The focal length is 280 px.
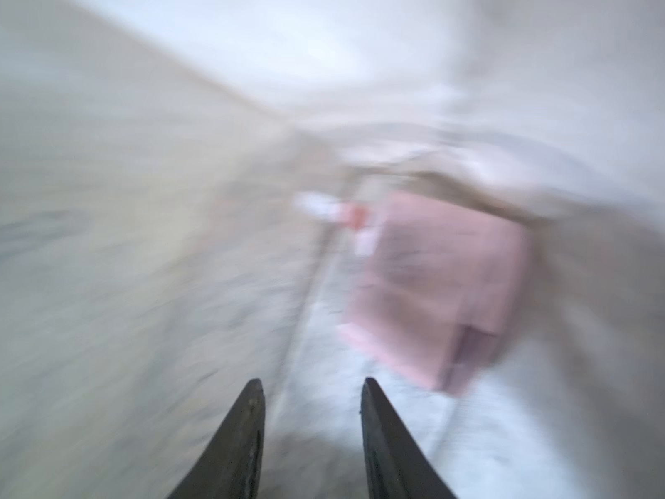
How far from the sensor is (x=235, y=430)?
0.245ft

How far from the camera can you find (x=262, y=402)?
0.097 meters

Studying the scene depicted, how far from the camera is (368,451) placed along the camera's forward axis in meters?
0.086

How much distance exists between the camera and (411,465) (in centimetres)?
6.7

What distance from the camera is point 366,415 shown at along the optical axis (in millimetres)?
92
